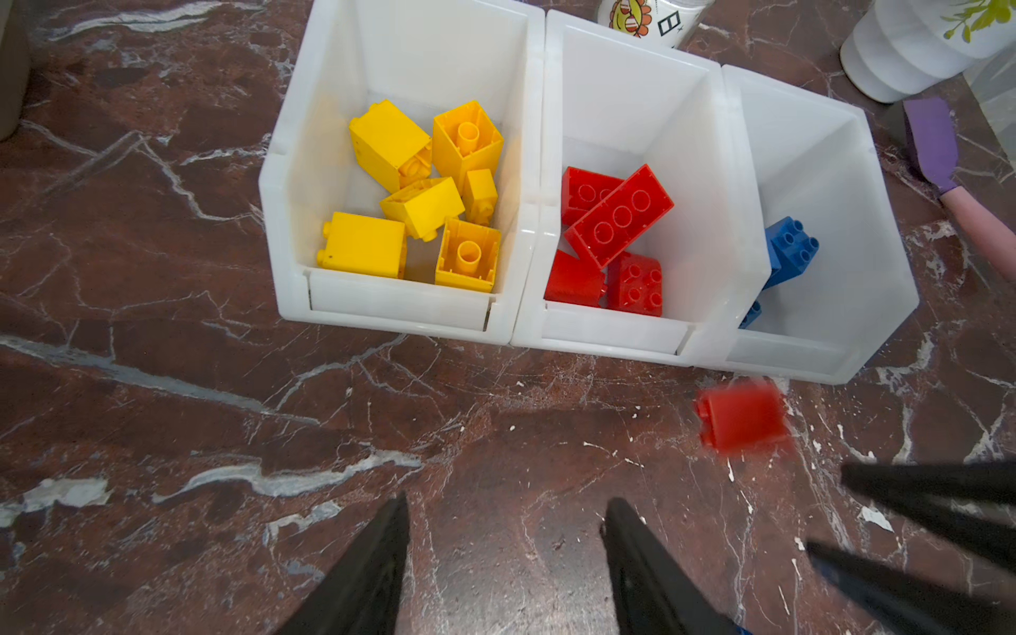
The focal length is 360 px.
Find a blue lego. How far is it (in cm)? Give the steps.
Position in the image: (791, 245)
Edge pixels: (790, 278), (792, 219)
Apparent span = √((792 − 790)² + (278 − 219)²) = 59 px
Real span ≈ 4.0 cm
Depth = focal length × real span ÷ apparent span = 360 × 4.0 ÷ 59 = 24.4 cm
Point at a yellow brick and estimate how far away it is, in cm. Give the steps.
Position in the image: (365, 247)
Edge pixels: (326, 239), (406, 252)
Apparent span = √((406 − 326)² + (252 − 239)²) = 81 px
Real span ≈ 4.2 cm
Depth = focal length × real span ÷ apparent span = 360 × 4.2 ÷ 81 = 18.7 cm
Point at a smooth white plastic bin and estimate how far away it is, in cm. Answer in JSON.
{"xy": [432, 56], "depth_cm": 23.0}
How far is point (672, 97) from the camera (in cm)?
24.8
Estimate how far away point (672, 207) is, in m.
0.229
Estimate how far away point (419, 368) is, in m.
0.216
